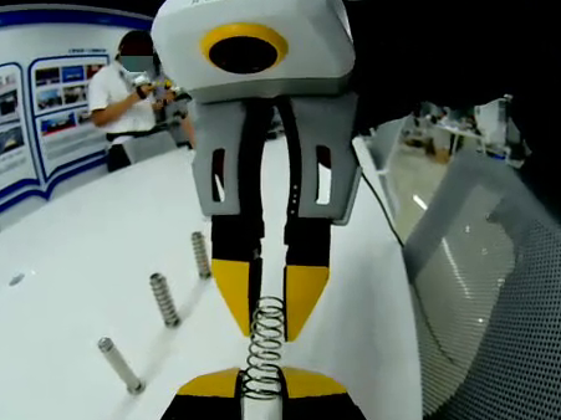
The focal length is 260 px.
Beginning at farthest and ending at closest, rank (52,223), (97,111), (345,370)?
1. (97,111)
2. (52,223)
3. (345,370)

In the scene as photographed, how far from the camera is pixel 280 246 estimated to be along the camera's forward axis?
0.362 metres

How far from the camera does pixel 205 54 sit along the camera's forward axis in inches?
2.87

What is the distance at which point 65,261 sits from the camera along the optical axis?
33.9 cm

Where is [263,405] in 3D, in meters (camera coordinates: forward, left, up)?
(0.148, 0.009, -0.137)

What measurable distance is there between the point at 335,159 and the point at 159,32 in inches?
3.47

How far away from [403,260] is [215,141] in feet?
1.029

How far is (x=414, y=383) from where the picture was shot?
156 mm

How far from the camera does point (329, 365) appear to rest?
181mm

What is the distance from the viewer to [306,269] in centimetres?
11.8

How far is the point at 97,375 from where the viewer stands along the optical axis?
6.07 inches

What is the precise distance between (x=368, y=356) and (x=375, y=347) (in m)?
0.012

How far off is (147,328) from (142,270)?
119 mm

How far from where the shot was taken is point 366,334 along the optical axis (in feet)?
0.690

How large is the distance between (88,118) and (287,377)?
2.662 m

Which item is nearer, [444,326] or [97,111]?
[444,326]

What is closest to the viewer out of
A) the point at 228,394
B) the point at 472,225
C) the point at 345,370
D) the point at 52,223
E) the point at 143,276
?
the point at 228,394

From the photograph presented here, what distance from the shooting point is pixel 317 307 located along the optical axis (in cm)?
24.8

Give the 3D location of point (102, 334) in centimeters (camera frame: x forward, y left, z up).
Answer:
(20.2, 18.1, -12.3)

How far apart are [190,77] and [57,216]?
799 millimetres

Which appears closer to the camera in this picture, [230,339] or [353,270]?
[230,339]

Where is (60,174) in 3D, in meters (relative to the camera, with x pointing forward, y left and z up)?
(1.645, 1.829, 0.381)

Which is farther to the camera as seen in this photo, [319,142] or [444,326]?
[444,326]
